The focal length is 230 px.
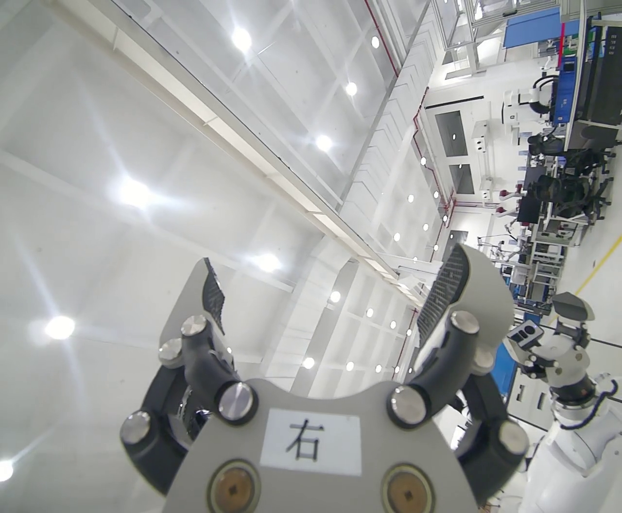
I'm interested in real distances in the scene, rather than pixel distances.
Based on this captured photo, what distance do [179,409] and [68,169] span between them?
362.7 cm

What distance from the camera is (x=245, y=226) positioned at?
377.7 centimetres

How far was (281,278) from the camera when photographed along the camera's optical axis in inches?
168.76

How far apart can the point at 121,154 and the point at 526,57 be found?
22.129 feet

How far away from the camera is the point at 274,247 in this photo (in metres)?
4.14

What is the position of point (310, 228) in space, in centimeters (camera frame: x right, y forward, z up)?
(-9.1, 464.5, 33.5)

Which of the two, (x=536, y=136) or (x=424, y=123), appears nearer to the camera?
(x=536, y=136)

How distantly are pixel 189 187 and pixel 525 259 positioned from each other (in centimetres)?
721.1

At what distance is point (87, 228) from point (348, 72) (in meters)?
5.32

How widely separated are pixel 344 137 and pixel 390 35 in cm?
291.3

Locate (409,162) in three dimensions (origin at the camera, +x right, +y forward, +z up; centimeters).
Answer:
(252.7, 624.8, 222.8)

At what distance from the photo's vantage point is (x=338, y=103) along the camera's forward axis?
4660 mm

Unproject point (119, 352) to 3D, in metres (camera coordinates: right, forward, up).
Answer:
(-2.485, 2.740, -1.351)

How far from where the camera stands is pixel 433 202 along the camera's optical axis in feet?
23.14

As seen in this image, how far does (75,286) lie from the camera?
2.42 m

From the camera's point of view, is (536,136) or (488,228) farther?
(488,228)

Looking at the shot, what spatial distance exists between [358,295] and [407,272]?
1.47 metres

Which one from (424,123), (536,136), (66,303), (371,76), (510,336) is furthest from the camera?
(424,123)

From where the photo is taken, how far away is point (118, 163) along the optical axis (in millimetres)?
2636

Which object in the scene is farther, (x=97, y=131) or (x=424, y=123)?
(x=424, y=123)

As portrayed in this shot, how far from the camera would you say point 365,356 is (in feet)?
19.24

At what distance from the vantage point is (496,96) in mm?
4643

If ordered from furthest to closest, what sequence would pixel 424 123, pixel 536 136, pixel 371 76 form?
1. pixel 424 123
2. pixel 371 76
3. pixel 536 136
